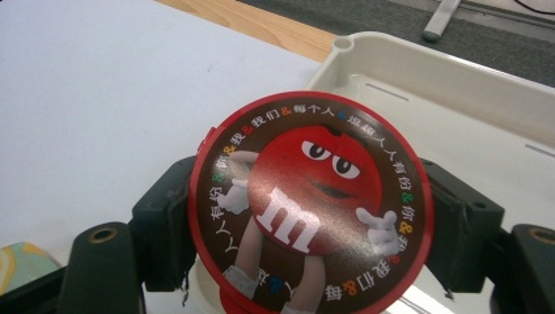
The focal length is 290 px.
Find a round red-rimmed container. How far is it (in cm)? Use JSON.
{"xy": [310, 208], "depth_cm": 7.3}
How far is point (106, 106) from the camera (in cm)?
23.9
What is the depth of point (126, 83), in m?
0.251
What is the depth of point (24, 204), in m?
0.199
